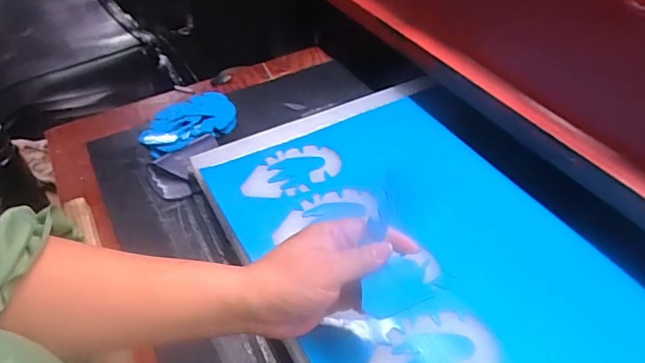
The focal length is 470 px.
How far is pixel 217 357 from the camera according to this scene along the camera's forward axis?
433 millimetres

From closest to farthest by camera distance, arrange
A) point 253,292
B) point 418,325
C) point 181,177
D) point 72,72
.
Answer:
1. point 253,292
2. point 418,325
3. point 181,177
4. point 72,72

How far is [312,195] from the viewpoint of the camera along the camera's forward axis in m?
0.53

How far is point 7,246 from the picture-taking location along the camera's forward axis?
0.990 ft

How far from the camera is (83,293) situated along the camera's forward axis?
0.32 m

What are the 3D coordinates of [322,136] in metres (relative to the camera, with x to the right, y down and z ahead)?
(-0.002, -0.058, 0.605)

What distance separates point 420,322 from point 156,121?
46.6 centimetres

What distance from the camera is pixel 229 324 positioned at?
0.33 meters

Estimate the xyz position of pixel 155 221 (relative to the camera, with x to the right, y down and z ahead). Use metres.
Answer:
(-0.204, 0.049, 0.561)

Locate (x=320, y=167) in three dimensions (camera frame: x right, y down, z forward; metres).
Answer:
(-0.004, -0.016, 0.566)

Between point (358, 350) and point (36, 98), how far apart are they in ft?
3.92

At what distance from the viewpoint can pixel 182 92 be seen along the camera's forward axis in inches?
29.60

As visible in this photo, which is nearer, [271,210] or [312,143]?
[271,210]

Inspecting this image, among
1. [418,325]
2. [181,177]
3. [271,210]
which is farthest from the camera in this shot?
[181,177]

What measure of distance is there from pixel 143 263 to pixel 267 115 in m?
0.39

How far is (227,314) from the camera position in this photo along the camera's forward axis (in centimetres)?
32.6

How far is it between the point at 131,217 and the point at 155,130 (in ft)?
0.49

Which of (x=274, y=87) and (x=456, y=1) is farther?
(x=456, y=1)

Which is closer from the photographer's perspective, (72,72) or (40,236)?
(40,236)

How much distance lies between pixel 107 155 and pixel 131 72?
0.78 metres

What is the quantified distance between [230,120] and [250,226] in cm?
22.8

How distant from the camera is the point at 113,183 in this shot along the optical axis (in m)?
0.61

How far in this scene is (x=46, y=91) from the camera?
1.24 metres
